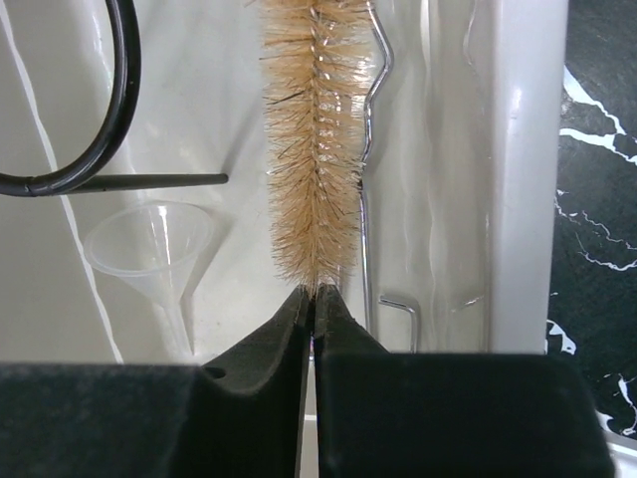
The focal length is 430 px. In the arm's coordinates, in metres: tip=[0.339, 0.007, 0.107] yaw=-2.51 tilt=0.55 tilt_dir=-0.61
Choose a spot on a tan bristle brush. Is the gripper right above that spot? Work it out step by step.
Tan bristle brush: pixel (318, 40)
Where the gripper would land: (352, 217)
Gap right in the image ≈ 0.011 m (as if seen from straight overhead; perspective puts the point's pixel left of the landing spot)
Gap up in the image ≈ 0.078 m
Image right, in the arm's axes = (cos(yaw), sin(yaw)) = (cos(-2.51), sin(-2.51)) = (-0.807, -0.590)
Image up, in the arm's axes = (-sin(yaw), cos(yaw)) = (0.590, -0.807)
Move = gap right × image right + gap up × image up = 0.011 × (-0.807, -0.590) + 0.078 × (0.590, -0.807) = (0.037, -0.069) m
Goal = tip + move = (0.339, 0.007) + (0.037, -0.069) = (0.376, -0.062) m
Length of the move = √(0.037² + (-0.069)²) = 0.078 m
Lined up (within 0.02 m)? 0.078 ≥ 0.02, so no
